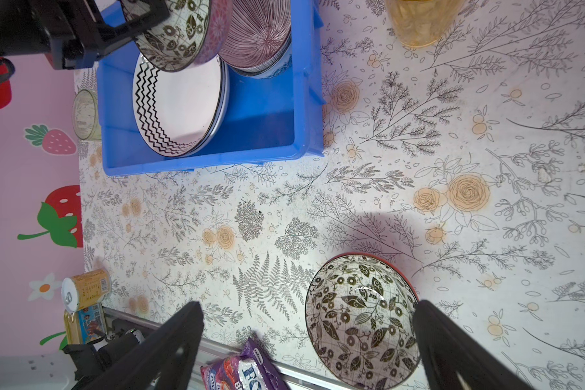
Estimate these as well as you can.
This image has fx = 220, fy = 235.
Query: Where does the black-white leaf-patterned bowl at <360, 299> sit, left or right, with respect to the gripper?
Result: Right
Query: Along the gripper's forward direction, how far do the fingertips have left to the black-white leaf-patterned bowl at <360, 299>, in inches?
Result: Approximately 4.7 inches
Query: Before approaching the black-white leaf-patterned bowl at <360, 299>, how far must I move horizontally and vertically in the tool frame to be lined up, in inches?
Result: Right: 2.6 inches and down: 5.7 inches
